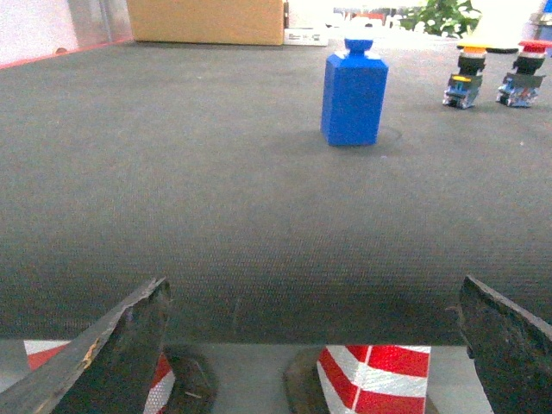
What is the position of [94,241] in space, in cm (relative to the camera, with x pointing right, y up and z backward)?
(-11.0, -1.6, -20.2)

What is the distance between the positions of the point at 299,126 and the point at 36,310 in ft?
0.93

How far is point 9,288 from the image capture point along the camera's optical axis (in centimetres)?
18.6

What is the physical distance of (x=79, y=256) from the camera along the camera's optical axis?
0.637 ft

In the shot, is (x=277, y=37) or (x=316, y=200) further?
(x=277, y=37)

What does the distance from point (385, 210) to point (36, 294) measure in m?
0.21

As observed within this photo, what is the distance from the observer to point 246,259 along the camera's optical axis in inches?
7.63

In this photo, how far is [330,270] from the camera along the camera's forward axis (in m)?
0.19

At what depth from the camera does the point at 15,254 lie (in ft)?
0.63

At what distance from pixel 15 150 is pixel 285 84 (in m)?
0.39

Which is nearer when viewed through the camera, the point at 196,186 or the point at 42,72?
the point at 196,186

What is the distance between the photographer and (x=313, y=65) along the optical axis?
737 mm

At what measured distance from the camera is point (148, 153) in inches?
11.91

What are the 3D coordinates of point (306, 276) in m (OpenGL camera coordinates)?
(0.012, -0.034, -0.189)

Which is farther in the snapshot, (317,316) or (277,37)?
(277,37)

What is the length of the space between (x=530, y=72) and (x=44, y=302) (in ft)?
1.85

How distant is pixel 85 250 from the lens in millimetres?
197
